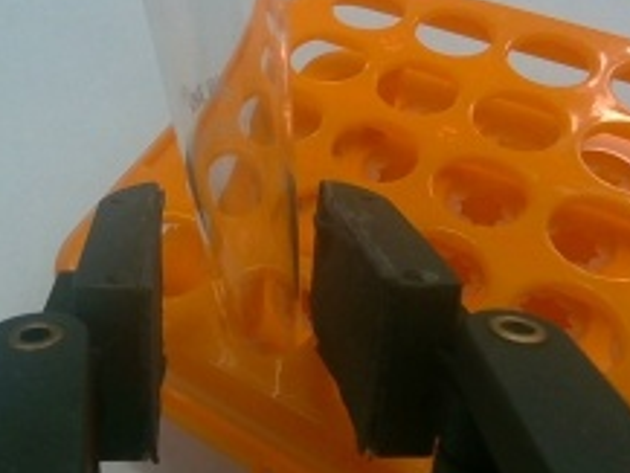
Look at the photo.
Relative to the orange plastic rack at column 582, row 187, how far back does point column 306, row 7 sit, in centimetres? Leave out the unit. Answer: 3.3
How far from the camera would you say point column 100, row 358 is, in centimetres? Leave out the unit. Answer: 7.1
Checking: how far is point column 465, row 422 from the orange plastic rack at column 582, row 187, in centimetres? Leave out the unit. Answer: 7.7
